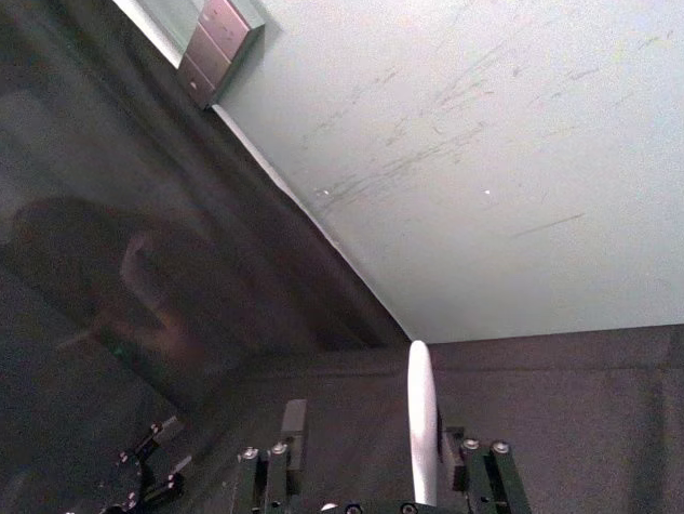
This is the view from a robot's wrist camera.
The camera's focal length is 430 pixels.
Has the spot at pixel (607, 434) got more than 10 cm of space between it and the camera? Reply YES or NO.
YES

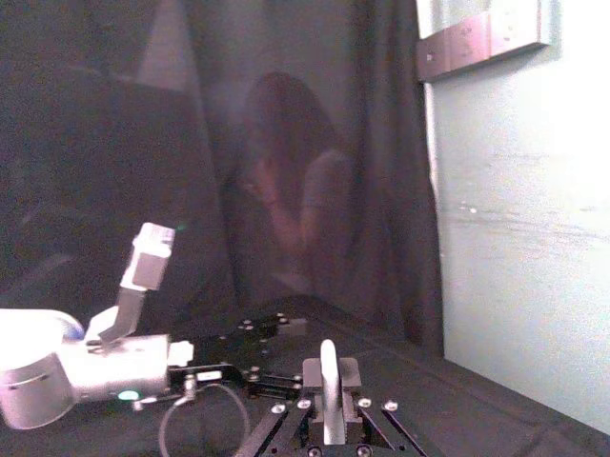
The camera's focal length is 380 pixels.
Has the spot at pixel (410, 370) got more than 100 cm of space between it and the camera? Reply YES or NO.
NO

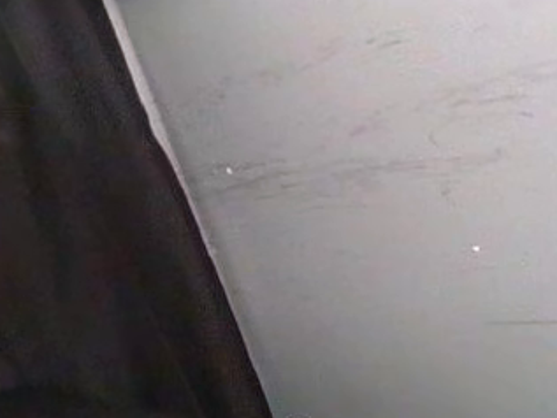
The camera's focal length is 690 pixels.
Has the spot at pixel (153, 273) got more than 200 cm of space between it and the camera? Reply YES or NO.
NO

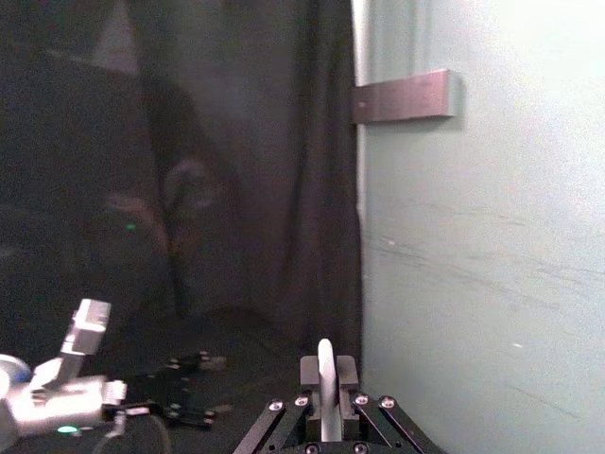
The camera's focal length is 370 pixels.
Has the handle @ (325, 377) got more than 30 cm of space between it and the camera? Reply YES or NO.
NO

